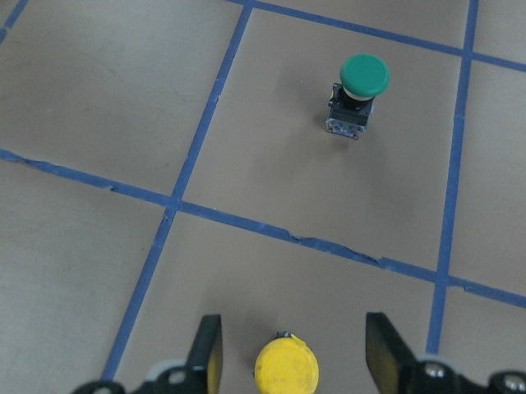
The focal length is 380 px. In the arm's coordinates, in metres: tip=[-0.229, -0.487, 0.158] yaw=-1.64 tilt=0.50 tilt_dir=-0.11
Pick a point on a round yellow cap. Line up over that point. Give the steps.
Round yellow cap: at (285, 363)
Spot straight below the gripper: (283, 340)
Gap right in the image ≈ 0.001 m
Gap up in the image ≈ -0.013 m
Image right, in the arm's axes = (cos(yaw), sin(yaw)) = (cos(-1.64), sin(-1.64)) = (-0.069, -0.998)
Image up, in the arm's axes = (-sin(yaw), cos(yaw)) = (0.998, -0.069)
Move = gap right × image right + gap up × image up = 0.001 × (-0.069, -0.998) + (-0.013) × (0.998, -0.069) = (-0.013, 0.000) m
Goal = tip + move = (-0.229, -0.487) + (-0.013, 0.000) = (-0.242, -0.487) m
Length of the move = √((-0.013)² + 0.000²) = 0.013 m
Already lined up (within 0.02 m)? 0.013 < 0.02, so yes
